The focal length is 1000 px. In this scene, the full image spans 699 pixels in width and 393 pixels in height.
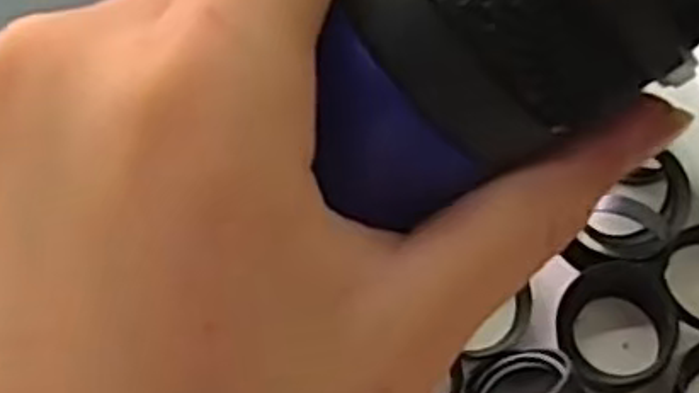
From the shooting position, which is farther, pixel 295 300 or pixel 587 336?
pixel 587 336

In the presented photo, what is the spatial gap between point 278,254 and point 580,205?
5.3cm

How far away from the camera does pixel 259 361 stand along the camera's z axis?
0.13 m

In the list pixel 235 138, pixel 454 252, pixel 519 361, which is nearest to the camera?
pixel 235 138

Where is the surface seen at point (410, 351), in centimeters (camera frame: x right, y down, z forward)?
(0.9, 2.2, 14.3)

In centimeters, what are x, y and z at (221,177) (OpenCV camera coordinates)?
(-1.5, -0.2, 12.1)

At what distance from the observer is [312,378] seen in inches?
5.26

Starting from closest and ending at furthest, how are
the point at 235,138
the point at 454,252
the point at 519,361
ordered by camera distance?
the point at 235,138, the point at 454,252, the point at 519,361

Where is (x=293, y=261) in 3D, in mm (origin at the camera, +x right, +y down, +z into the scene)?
(-7, 8, 128)

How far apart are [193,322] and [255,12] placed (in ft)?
0.13

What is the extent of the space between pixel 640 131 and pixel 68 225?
0.281 feet

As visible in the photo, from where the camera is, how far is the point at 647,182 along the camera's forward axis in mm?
400

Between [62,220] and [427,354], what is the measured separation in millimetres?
54

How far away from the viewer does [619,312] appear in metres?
0.38

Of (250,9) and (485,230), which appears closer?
(250,9)

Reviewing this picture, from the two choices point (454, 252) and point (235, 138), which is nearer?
point (235, 138)

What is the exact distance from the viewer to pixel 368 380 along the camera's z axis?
0.456ft

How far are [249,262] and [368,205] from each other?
0.096ft

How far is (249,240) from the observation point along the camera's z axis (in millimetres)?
123

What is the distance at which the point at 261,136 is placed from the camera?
123 millimetres

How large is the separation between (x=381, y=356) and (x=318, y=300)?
15 millimetres

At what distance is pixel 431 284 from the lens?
0.14 meters

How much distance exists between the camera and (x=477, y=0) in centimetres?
13.6
